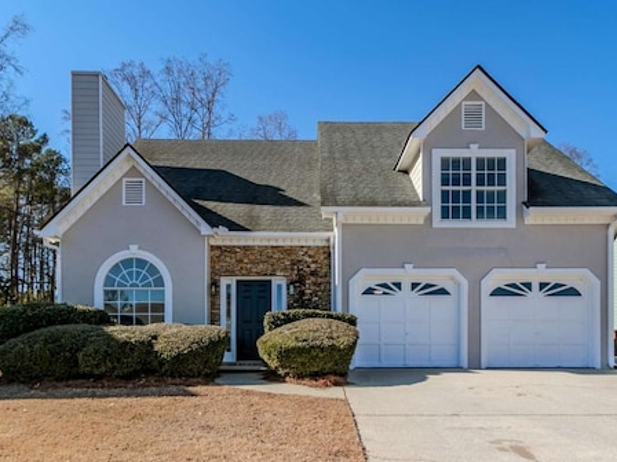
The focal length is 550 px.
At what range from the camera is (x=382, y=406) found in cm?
856

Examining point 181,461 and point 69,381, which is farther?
point 69,381

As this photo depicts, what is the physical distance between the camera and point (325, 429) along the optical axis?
693cm

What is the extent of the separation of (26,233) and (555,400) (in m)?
28.8

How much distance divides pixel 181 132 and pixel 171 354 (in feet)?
71.5

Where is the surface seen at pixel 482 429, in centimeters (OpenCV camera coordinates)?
(231, 264, 708)

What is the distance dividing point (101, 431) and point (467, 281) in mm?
9371

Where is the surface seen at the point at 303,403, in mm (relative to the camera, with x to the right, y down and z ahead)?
(-74, 2759, 8653)

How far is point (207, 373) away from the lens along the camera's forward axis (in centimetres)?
1099

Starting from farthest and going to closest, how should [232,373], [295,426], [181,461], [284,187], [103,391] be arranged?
[284,187] > [232,373] > [103,391] > [295,426] > [181,461]

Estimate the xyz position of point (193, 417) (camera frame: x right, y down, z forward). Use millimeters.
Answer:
(-1603, 2610, 7641)

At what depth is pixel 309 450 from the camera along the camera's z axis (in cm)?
599

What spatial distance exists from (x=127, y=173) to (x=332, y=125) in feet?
24.1

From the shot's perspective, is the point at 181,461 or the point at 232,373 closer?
the point at 181,461

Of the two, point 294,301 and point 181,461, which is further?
point 294,301

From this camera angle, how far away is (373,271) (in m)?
13.5

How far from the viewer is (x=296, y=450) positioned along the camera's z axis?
5992mm

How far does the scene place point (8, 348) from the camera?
10.7 meters

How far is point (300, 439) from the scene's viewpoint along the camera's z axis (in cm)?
646

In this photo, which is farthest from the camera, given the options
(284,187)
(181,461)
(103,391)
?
(284,187)

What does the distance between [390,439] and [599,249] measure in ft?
31.6

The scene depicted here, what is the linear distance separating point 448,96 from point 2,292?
23.1m

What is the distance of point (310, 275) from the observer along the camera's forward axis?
1448cm
